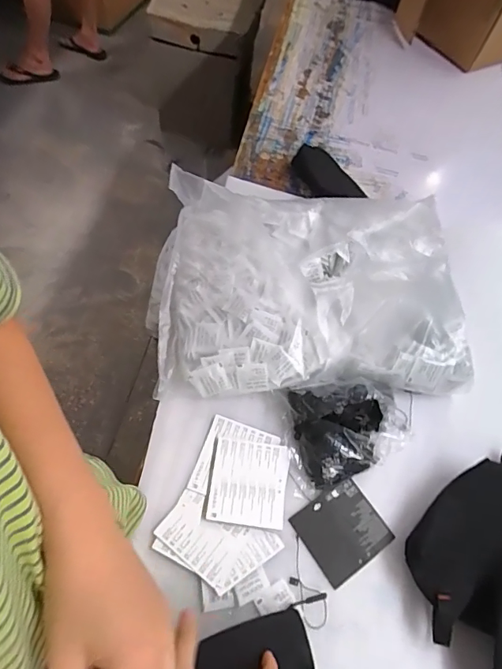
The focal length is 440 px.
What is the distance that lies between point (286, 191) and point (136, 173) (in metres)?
1.28

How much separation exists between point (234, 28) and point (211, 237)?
154.7cm

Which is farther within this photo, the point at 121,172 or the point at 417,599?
the point at 121,172

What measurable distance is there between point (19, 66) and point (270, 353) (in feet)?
7.69

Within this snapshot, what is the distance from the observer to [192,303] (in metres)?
0.61

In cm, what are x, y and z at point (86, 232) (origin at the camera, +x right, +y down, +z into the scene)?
(-66.3, -41.2, 178.1)

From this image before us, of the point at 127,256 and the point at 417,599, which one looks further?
the point at 127,256

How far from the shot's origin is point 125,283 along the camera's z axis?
159.0cm

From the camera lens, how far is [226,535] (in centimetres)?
51.0

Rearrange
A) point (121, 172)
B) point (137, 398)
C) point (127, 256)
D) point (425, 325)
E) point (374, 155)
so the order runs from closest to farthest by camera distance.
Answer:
point (425, 325) → point (374, 155) → point (137, 398) → point (127, 256) → point (121, 172)

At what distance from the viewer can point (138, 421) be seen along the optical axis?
1.35 metres

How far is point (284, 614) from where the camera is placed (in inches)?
18.11

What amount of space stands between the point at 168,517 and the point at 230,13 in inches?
80.01

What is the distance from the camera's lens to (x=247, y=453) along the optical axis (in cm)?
55.8

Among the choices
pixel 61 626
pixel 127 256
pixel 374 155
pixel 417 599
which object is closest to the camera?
pixel 61 626

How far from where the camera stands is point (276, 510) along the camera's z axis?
1.738 feet

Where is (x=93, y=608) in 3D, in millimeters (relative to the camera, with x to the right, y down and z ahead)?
(-92, 160, 258)

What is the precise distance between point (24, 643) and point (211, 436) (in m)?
0.33

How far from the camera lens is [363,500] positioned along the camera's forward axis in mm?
552

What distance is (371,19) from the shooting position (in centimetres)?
135.1

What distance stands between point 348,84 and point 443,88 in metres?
0.27

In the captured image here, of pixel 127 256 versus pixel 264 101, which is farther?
pixel 127 256

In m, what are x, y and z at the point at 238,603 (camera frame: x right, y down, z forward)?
(-0.013, 0.292, 0.478)
